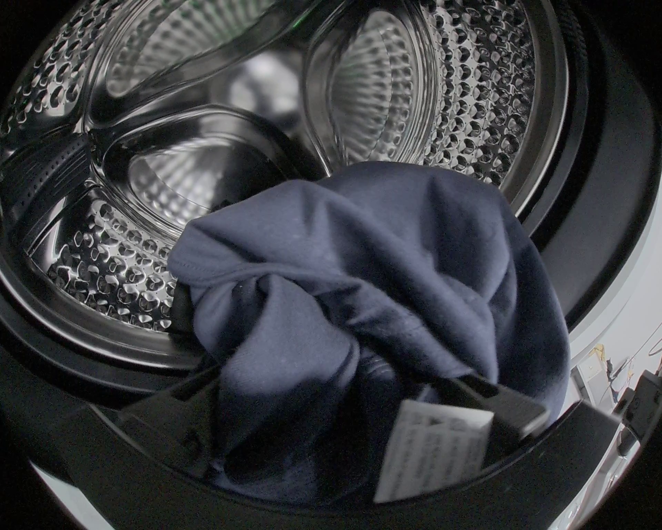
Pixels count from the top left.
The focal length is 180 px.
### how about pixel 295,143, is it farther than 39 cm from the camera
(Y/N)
N

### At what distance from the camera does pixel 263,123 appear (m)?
0.165 m

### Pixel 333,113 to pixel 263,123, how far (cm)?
9.0 cm

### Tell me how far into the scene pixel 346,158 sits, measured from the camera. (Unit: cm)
25.1 cm

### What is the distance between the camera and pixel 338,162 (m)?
0.242 m

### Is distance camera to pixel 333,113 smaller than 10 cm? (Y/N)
N

